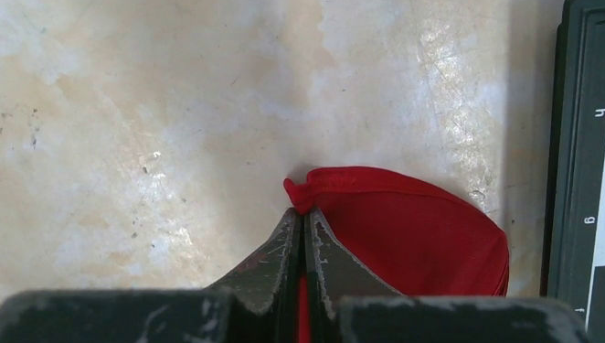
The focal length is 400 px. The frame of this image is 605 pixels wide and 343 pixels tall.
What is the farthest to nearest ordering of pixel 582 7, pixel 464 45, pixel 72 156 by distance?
pixel 72 156 > pixel 464 45 > pixel 582 7

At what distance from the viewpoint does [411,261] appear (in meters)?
0.151

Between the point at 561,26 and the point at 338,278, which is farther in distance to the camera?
the point at 561,26

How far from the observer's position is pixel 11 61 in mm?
137

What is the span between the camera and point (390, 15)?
12.6 cm

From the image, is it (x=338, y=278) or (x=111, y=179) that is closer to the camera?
(x=338, y=278)

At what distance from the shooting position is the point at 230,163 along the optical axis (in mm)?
146

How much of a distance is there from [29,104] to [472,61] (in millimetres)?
156

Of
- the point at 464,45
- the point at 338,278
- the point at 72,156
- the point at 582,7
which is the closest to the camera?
the point at 338,278

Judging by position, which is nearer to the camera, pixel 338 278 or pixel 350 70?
pixel 338 278

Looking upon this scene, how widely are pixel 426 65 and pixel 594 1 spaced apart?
0.158ft

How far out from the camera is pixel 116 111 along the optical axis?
0.142m

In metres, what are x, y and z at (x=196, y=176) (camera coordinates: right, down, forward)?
(-0.039, 0.002, 0.149)

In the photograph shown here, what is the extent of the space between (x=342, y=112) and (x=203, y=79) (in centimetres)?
4.9

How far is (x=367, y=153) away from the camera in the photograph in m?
0.142

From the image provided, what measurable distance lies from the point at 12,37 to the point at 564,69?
0.580 feet

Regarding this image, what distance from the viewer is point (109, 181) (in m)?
0.151

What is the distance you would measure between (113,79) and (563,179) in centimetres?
15.3

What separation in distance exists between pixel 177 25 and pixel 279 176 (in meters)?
0.062

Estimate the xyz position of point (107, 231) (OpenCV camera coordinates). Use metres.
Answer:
(-0.077, 0.024, 0.159)

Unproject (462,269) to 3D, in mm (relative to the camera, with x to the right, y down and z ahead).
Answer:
(61, 37, 150)

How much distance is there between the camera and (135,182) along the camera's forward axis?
151mm

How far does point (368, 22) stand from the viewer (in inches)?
5.00
